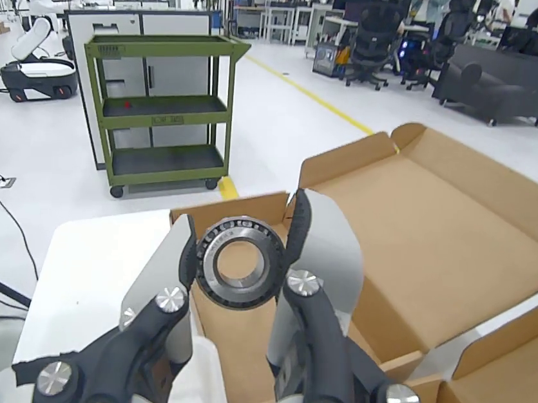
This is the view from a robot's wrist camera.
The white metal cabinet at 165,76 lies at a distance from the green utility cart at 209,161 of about 50.2 centimetres.
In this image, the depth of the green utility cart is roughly 170.0 centimetres.
